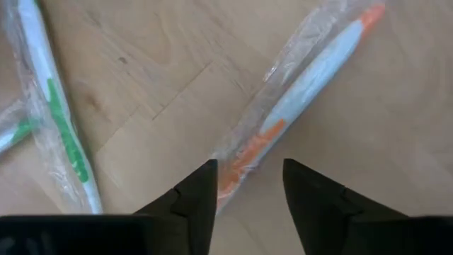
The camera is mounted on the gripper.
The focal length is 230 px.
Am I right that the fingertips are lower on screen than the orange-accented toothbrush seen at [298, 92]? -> yes
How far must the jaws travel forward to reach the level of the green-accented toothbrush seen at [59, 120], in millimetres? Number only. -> 34
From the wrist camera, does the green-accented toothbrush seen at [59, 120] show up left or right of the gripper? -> left
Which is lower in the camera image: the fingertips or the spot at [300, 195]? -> the spot at [300, 195]
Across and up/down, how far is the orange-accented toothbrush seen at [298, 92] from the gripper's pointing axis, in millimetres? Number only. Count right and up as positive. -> (23, 34)
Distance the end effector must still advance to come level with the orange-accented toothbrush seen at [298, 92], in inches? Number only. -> 0.5
